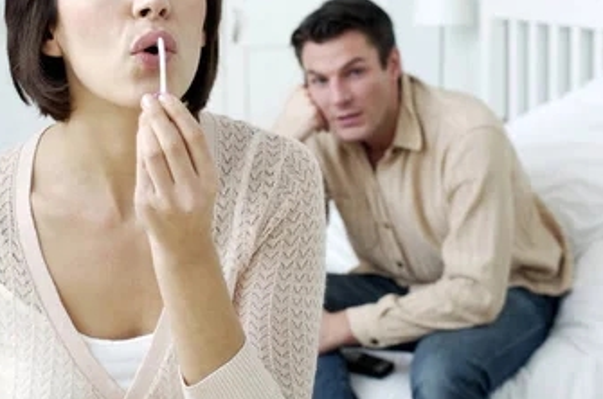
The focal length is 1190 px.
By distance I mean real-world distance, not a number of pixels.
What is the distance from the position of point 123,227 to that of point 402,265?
534mm

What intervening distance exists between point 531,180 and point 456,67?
142 mm

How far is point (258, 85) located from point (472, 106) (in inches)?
9.3

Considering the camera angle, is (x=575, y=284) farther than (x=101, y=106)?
Yes

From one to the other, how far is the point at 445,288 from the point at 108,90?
53 centimetres

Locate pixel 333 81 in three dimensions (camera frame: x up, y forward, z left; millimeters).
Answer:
(102, 1030, -28)

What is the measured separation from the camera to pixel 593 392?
1043 millimetres

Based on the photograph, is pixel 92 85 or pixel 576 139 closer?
pixel 92 85

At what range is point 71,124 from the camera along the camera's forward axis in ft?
2.01

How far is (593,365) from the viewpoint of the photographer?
1.06m

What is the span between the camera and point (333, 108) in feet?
3.43

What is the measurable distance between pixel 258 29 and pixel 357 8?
88mm

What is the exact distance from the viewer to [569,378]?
41.5 inches

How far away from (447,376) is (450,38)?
345 millimetres

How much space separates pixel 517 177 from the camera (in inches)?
45.2

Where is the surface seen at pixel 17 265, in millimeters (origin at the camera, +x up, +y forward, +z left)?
(-33, 603, 145)

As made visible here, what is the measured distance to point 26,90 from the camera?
0.61m

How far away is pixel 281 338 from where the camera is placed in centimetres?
65

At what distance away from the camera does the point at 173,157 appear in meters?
0.58

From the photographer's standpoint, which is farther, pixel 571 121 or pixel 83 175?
pixel 571 121

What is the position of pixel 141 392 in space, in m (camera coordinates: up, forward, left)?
(-0.10, 0.63, 0.08)
